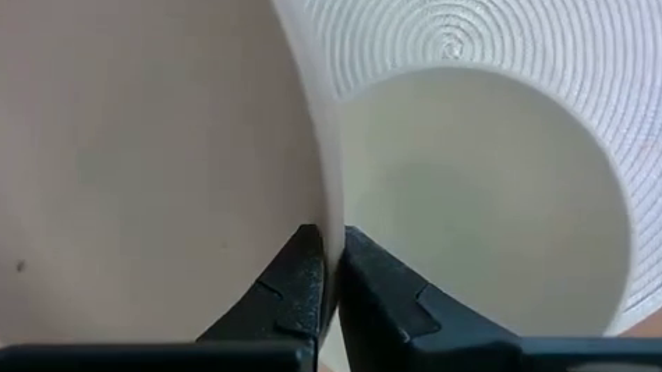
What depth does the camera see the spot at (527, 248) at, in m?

0.255 metres.

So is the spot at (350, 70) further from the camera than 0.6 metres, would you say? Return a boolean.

False

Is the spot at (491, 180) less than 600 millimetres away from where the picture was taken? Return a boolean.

True

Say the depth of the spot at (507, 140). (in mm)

259 millimetres.

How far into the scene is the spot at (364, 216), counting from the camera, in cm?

25.9 centimetres.

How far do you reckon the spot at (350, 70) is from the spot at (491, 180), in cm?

10.1 centimetres.

